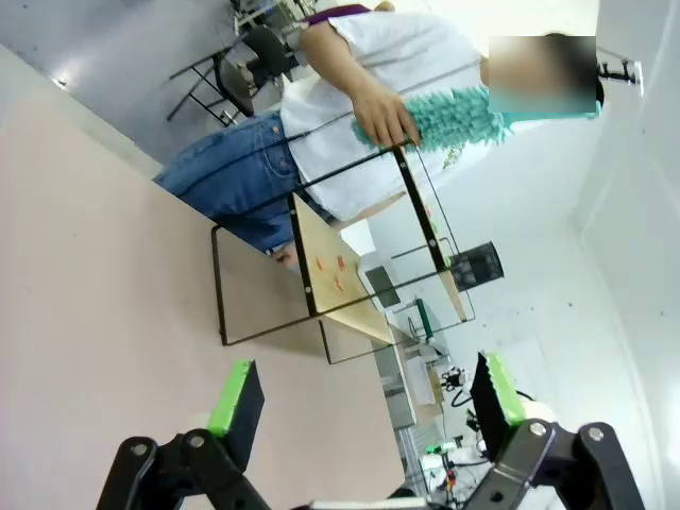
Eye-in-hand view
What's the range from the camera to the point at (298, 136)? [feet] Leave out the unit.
2.7

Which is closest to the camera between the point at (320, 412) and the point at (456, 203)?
point at (320, 412)

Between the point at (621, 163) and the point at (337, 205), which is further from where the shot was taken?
point at (621, 163)

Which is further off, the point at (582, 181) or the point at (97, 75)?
point at (582, 181)

